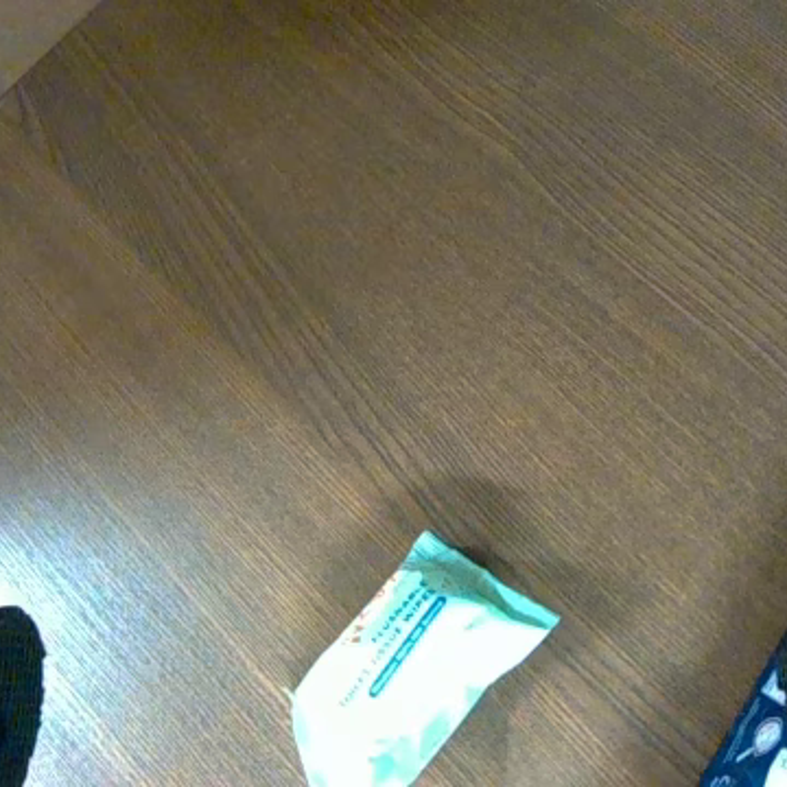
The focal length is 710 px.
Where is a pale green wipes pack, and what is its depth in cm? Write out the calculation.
Pixel: (449, 626)
Edge pixels: (349, 629), (460, 721)
Apparent size = √((460 - 349)² + (721 - 629)²) = 144 px
Physical size ≈ 6.1 cm
Depth = focal length × physical size / apparent size = 710 × 6.1 / 144 = 30.1 cm
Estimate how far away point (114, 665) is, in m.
0.347
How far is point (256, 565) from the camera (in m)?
0.349
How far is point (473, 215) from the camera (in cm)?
37.4
